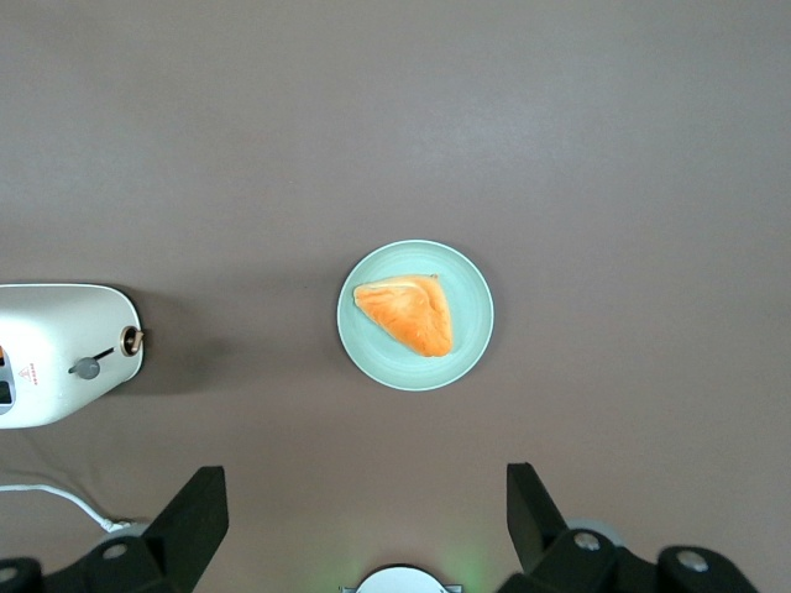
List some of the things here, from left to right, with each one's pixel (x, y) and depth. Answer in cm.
white round device: [63, 347], 49.6 cm
light green plate: [380, 357], 63.7 cm
bread slice: [414, 310], 59.2 cm

